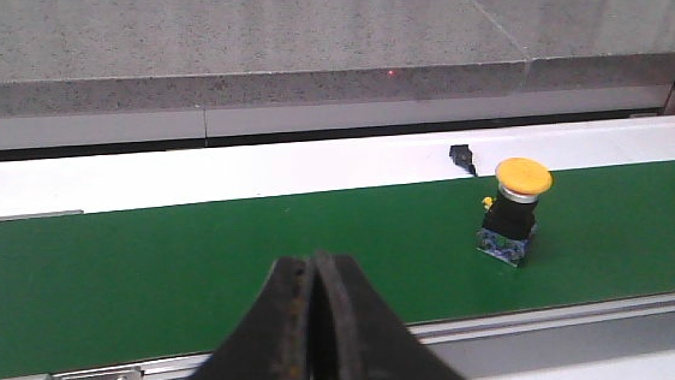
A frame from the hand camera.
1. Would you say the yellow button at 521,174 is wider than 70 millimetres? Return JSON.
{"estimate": false}
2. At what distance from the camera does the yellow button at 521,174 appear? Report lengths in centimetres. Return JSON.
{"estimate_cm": 41.7}
